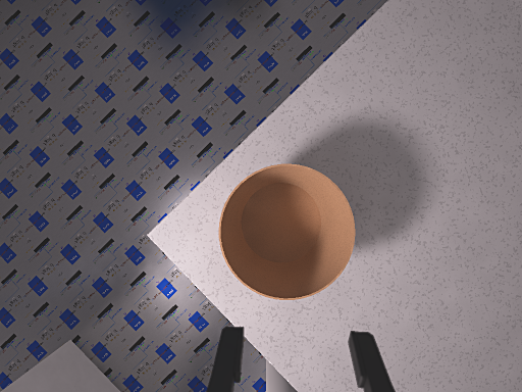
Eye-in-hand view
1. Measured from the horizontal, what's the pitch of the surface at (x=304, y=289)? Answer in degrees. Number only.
86
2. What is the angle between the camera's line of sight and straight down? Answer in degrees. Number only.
1
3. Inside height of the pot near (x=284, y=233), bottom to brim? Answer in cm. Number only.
14.3
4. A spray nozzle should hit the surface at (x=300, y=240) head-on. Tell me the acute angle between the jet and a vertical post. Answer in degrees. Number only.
0
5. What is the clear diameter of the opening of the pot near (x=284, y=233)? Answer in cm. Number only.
17.8
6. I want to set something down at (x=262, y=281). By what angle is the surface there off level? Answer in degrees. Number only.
84
